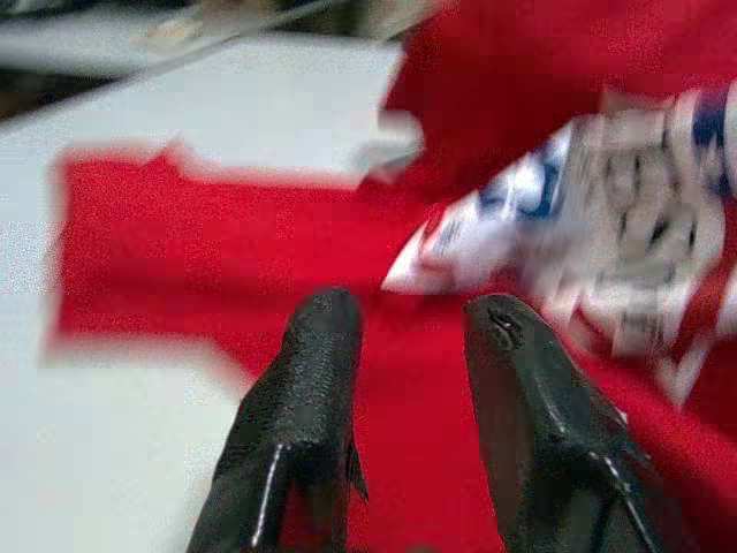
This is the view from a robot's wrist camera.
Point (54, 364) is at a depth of 20.1 cm.
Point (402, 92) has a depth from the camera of 32.1 cm.
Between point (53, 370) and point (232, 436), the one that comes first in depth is point (232, 436).
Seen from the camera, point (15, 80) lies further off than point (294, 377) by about 86.6 cm.
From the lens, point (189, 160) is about 35.8 cm away.
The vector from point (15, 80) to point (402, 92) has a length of 100.3 cm.
